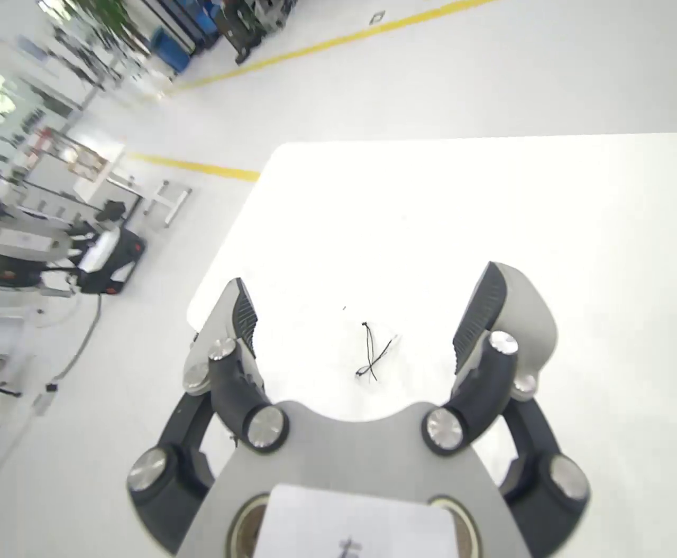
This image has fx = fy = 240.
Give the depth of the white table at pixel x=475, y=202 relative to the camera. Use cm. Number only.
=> 39.3
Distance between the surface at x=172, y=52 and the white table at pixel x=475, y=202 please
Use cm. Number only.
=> 549.2
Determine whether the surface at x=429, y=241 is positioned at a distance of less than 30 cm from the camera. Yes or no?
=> No.
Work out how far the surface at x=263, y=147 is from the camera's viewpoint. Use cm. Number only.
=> 213.9
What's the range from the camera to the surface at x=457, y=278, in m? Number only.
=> 0.366
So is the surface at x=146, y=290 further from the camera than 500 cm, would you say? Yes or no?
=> No.
